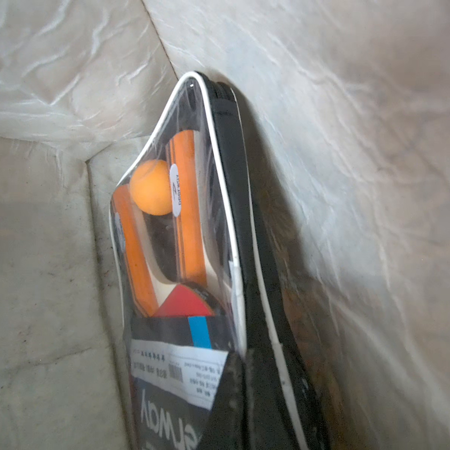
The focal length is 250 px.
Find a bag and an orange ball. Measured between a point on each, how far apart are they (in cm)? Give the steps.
Bag: pixel (221, 389), depth ≈ 7.3 cm
Orange ball: pixel (149, 186), depth ≈ 15.1 cm
Gap across the image ≈ 8.3 cm
Depth gap = 15.1 - 7.3 = 7.8 cm
Total distance = √(gap across the image² + depth gap²) = √(8.3² + 7.8²) = 11.4 cm
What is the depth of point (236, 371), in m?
0.08
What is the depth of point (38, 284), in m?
0.19
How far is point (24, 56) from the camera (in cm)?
11.0
